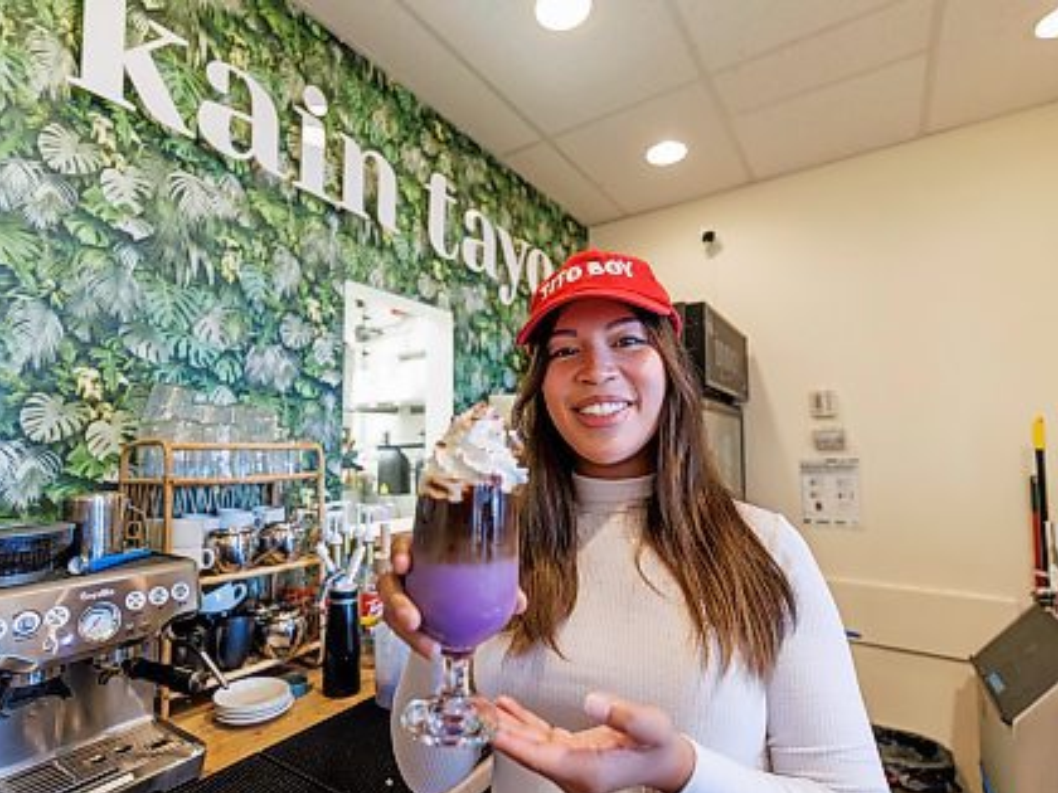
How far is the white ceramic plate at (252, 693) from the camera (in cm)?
134.7
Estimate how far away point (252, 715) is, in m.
1.260
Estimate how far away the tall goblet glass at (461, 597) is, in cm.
70.9
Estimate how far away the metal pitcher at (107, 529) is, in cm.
116.2
